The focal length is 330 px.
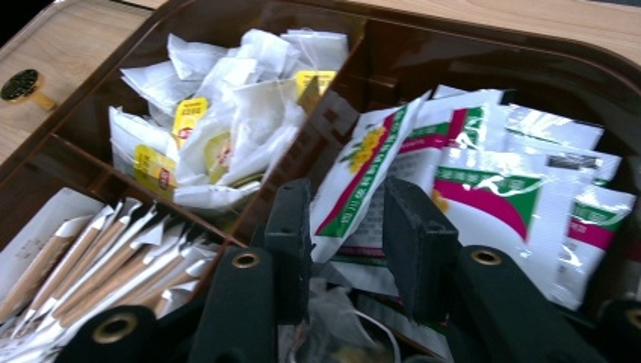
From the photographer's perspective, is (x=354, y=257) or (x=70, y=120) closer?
(x=354, y=257)

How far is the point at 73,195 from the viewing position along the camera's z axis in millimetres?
172

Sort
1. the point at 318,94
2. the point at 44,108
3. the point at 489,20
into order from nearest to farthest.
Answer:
the point at 318,94 → the point at 489,20 → the point at 44,108

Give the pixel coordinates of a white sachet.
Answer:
(363, 170)

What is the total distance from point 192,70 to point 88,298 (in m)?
0.133

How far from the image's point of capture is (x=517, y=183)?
11.7 cm

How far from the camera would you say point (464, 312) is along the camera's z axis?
0.209ft

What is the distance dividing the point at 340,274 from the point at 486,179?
6.6 cm

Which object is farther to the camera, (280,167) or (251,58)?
(251,58)

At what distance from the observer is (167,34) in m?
0.203

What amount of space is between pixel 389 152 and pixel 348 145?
46 mm

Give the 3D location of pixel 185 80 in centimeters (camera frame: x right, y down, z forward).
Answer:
(-7.9, -6.0, 19.4)

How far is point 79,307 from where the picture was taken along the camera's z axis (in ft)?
0.468

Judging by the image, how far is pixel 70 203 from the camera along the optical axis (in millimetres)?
171

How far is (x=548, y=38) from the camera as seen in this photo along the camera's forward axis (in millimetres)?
128

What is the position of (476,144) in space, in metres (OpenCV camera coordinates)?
(0.064, -0.015, 0.133)

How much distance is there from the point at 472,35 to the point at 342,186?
8.8 cm

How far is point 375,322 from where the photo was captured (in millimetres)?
102
